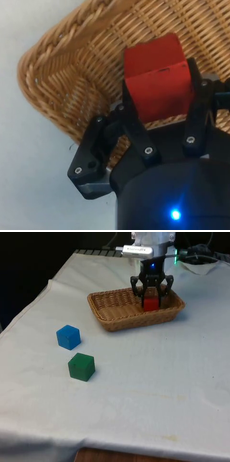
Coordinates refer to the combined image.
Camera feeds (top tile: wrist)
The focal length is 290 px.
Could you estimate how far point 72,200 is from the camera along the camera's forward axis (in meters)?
0.434

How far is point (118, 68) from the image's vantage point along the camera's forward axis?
27.5 centimetres

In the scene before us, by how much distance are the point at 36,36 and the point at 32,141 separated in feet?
0.456

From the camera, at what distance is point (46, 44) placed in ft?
0.687

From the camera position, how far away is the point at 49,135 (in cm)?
35.1

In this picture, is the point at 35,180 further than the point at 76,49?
Yes

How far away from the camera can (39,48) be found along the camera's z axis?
0.696 feet

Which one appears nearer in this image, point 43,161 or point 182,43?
point 182,43

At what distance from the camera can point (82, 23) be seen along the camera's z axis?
200 mm

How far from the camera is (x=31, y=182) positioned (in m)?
0.410

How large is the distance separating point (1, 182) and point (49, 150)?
0.334 feet

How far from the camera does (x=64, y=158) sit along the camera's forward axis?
0.375 metres

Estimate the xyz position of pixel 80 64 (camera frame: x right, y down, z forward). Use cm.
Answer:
(-3.2, -4.7, 27.3)

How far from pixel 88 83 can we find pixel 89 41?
43mm

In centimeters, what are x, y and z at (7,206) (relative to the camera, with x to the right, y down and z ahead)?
(-16.4, 14.0, 44.9)

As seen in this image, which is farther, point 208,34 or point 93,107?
point 93,107

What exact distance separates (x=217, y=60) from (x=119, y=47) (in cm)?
8.9
